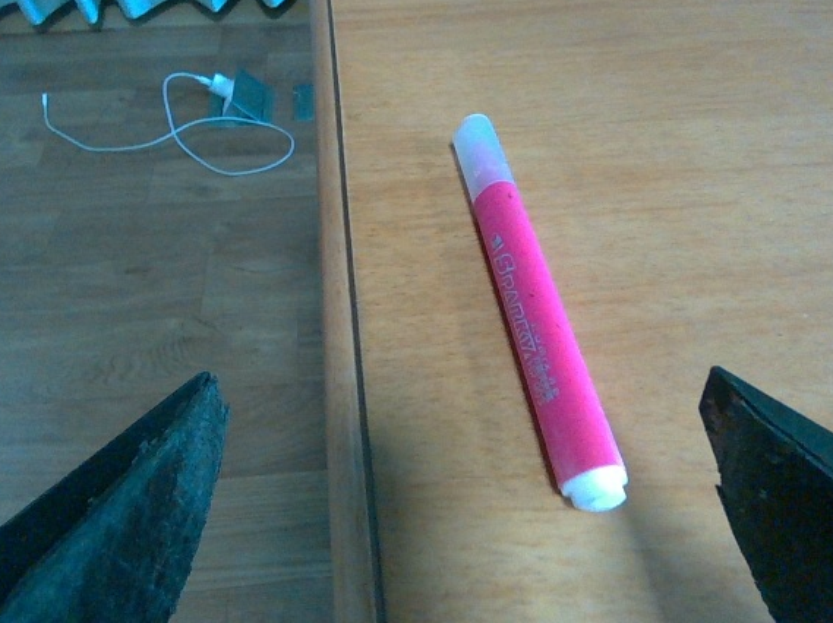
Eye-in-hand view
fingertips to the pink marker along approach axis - 51 mm.
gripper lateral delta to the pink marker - 27 mm right.
